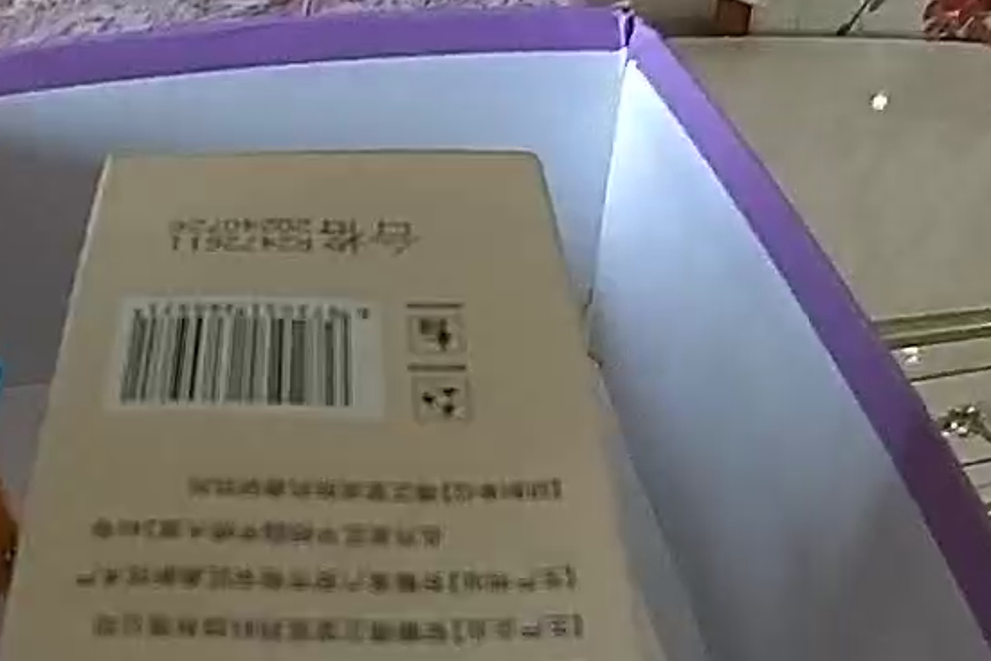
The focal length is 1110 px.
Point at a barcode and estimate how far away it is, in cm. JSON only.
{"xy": [247, 357], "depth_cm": 9.8}
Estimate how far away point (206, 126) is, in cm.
27.5
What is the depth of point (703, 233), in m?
0.239
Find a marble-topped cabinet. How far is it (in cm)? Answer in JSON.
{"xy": [990, 217], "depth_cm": 80.4}
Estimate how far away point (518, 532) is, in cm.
8.6
